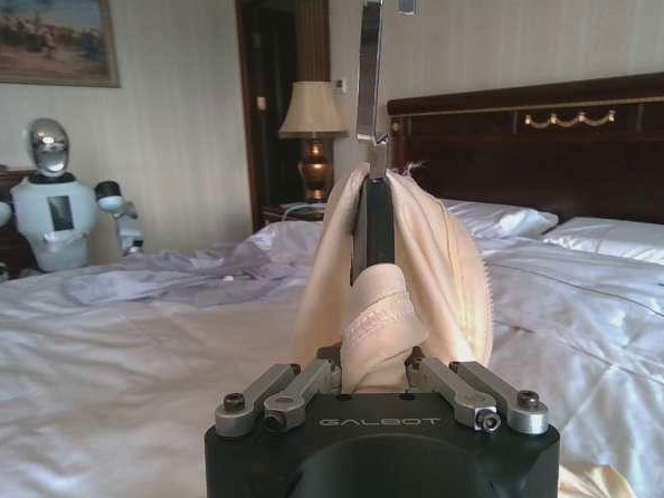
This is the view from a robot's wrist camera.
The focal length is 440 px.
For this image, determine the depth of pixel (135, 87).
About 3.24 metres from the camera.
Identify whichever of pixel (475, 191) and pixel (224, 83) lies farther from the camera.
Pixel (224, 83) is further.
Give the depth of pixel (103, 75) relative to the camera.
Close to 3.09 metres.
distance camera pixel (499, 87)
The camera is 2.01 metres from pixel (499, 87).
